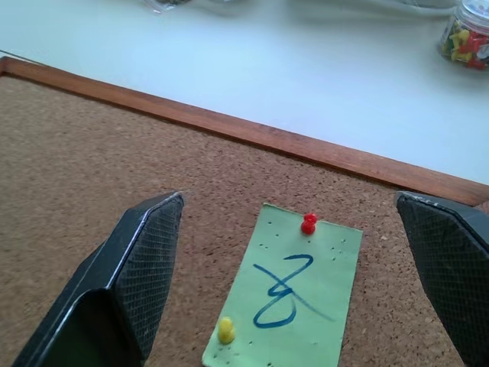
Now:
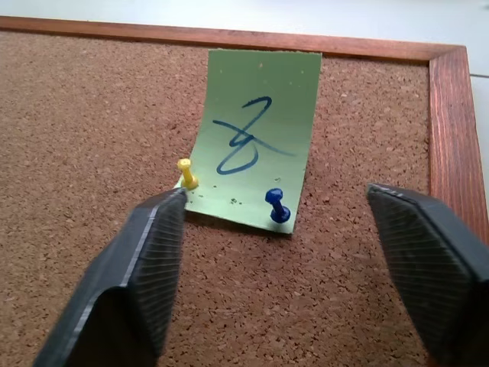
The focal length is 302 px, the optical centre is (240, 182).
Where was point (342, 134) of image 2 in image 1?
[381, 291]
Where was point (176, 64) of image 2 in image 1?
[213, 164]
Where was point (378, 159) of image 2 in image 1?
[416, 332]
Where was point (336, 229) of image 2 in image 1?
out of view
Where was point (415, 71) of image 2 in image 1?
hidden
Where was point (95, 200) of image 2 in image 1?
hidden
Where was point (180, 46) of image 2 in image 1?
[217, 137]
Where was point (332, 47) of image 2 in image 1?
[375, 171]
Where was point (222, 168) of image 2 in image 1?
[259, 320]
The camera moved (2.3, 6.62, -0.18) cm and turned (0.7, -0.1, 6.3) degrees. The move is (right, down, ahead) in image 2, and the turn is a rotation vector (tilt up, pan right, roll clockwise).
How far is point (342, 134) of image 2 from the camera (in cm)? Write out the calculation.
In image 1: (381, 291)
Lens distortion: small
Without the rotation = (381, 291) rotated by (-0.7, 0.1, -6.3) degrees = (394, 279)
Parallax in y = 279 − 134 = 145 px
Pixels from centre = 279 − 182 = 97 px
Depth = (focal length × move down − pixels from centre × move ahead) / parallax = (302 × 6.62 − 97 × (-0.18)) / 145 = (1999.24 − (-17.46)) / 145 = 2016.7 / 145 = 13.9 cm
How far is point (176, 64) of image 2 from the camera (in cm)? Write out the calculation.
In image 1: (213, 164)
Lens distortion: small
Without the rotation = (213, 164) rotated by (-0.7, 0.1, -6.3) degrees = (212, 171)
Parallax in y = 171 − 64 = 107 px
Pixels from centre = 171 − 182 = -11 px
Depth = (focal length × move down − pixels from centre × move ahead) / parallax = (302 × 6.62 − (-11) × (-0.18)) / 107 = (1999.24 − 1.98) / 107 = 1997.26 / 107 = 18.7 cm
